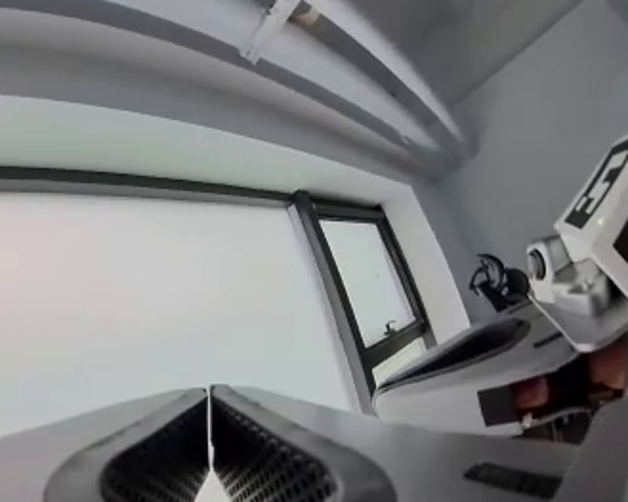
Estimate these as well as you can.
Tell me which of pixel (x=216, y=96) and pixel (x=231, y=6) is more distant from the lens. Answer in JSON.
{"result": "pixel (x=216, y=96)"}

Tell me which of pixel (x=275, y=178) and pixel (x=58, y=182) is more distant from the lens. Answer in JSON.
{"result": "pixel (x=275, y=178)"}

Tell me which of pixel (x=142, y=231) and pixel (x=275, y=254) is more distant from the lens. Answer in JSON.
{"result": "pixel (x=275, y=254)"}

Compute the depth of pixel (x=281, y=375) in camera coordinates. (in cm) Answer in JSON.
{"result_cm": 105.4}

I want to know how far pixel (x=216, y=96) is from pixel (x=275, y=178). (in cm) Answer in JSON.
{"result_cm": 45.6}

